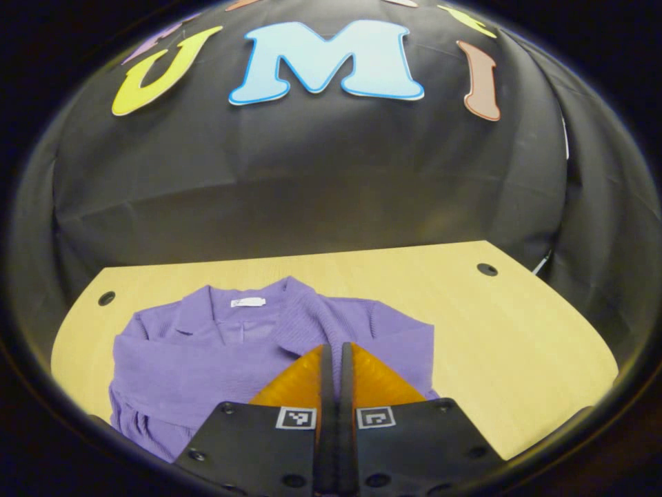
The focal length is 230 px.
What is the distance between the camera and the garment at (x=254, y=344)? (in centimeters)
24 cm.
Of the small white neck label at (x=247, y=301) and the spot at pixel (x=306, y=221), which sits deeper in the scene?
The spot at pixel (x=306, y=221).
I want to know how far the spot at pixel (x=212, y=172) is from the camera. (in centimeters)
37 cm.
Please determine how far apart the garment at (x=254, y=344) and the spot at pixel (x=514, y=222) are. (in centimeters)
78 cm.
